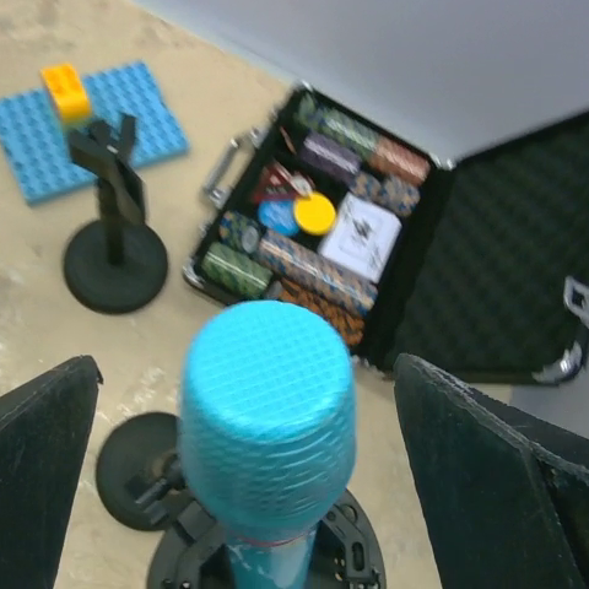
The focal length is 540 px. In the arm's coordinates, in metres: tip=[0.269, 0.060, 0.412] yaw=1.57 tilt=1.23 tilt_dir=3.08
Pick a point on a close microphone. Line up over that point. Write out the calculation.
Close microphone: pixel (266, 435)
Spot straight below the gripper: (242, 396)
Offset right in the image ≈ -0.003 m
Offset up in the image ≈ -0.017 m
Image right, in the arm's axes = (cos(yaw), sin(yaw)) = (cos(1.57), sin(1.57)) = (0.001, 1.000)
Image up, in the arm's axes = (-sin(yaw), cos(yaw)) = (-1.000, 0.001)
Move = offset right × image right + offset up × image up = -0.003 × (0.001, 1.000) + (-0.017) × (-1.000, 0.001) = (0.017, -0.003) m
Goal = tip + move = (0.269, 0.060) + (0.017, -0.003) = (0.286, 0.057) m
Length of the move = √(0.017² + (-0.003)²) = 0.017 m
Lined up already (within 0.02 m)? 0.017 < 0.02, so yes
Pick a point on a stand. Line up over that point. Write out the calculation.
Stand: pixel (114, 258)
Spot straight below the gripper: (242, 396)
Offset right in the image ≈ -0.068 m
Offset up in the image ≈ 0.221 m
Image right, in the arm's axes = (cos(yaw), sin(yaw)) = (cos(1.57), sin(1.57)) = (0.001, 1.000)
Image up, in the arm's axes = (-sin(yaw), cos(yaw)) = (-1.000, 0.001)
Move = offset right × image right + offset up × image up = -0.068 × (0.001, 1.000) + 0.221 × (-1.000, 0.001) = (-0.221, -0.068) m
Goal = tip + move = (0.269, 0.060) + (-0.221, -0.068) = (0.048, -0.008) m
Length of the move = √((-0.221)² + (-0.068)²) = 0.231 m
Lined up already (within 0.02 m)? 0.231 ≥ 0.02, so no
